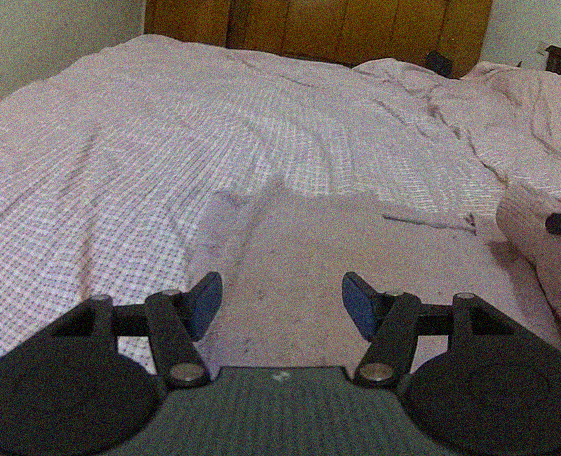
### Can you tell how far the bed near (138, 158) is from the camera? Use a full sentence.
From the lens, the bed near (138, 158) is about 383 mm away.

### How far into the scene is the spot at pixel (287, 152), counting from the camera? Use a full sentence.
The depth of the spot at pixel (287, 152) is 466 mm.

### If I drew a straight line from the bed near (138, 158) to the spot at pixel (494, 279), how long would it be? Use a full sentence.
The real-world distance between the bed near (138, 158) and the spot at pixel (494, 279) is approximately 451 mm.

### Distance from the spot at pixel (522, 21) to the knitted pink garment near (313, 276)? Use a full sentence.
In the real scene, the knitted pink garment near (313, 276) and the spot at pixel (522, 21) are separated by 2673 mm, point to point.

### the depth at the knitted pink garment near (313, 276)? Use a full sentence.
The estimated depth of the knitted pink garment near (313, 276) from the camera is 276 mm.

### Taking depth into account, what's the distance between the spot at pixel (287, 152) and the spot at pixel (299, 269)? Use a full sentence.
Taking depth into account, the spot at pixel (287, 152) and the spot at pixel (299, 269) are 237 mm apart.

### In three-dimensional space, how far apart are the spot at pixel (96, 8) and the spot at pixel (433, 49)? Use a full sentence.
The spot at pixel (433, 49) lies at a distance from the spot at pixel (96, 8) of about 2844 mm.

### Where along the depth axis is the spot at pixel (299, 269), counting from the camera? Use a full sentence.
By my estimate, the spot at pixel (299, 269) is 279 mm from the camera.

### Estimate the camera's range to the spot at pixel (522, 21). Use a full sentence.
Measured from the camera, the spot at pixel (522, 21) is 1538 mm away.

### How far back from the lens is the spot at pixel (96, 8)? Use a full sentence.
The camera sees the spot at pixel (96, 8) at a depth of 1889 mm.

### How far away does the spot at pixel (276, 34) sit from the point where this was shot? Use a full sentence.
The distance from the camera to the spot at pixel (276, 34) comes out to 2348 mm.

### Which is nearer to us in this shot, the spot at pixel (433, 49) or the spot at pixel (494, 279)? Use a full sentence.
For the spot at pixel (433, 49) versus the spot at pixel (494, 279), closer to the camera is the spot at pixel (494, 279).

